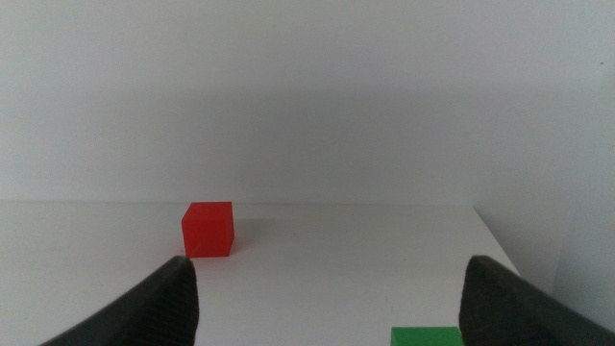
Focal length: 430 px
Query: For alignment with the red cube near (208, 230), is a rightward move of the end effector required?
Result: No.
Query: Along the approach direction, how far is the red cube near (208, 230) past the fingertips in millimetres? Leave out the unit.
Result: 352
